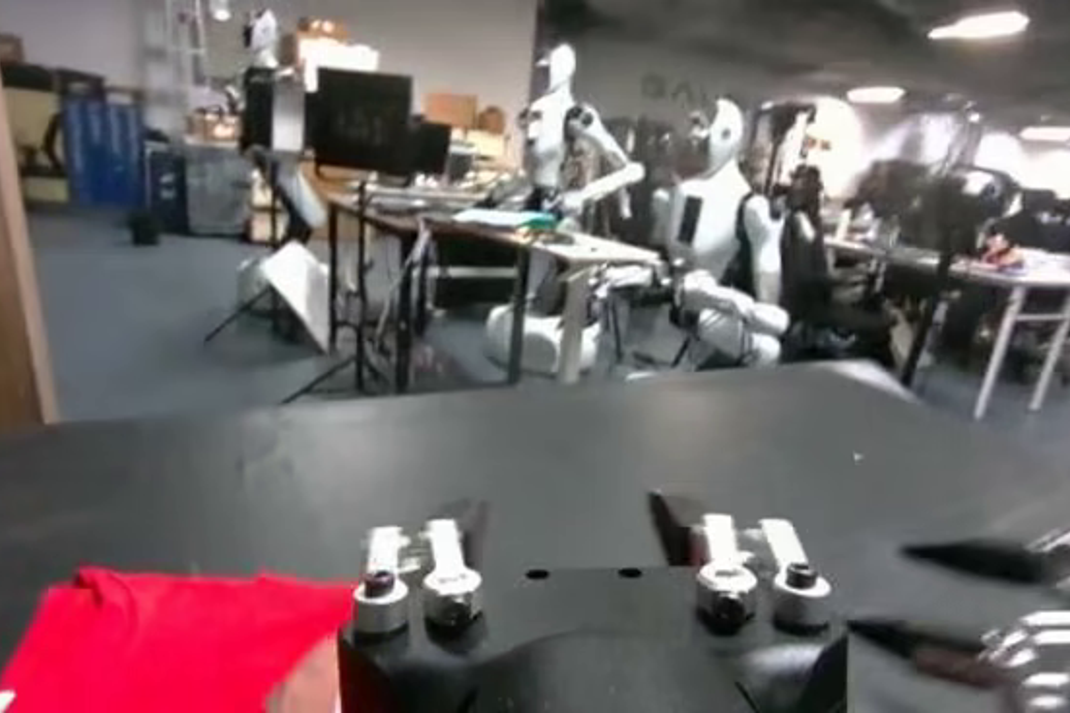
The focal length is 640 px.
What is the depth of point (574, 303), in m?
1.920
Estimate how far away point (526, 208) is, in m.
2.994
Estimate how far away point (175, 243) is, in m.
5.185
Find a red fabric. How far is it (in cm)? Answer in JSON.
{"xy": [142, 642], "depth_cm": 30.3}
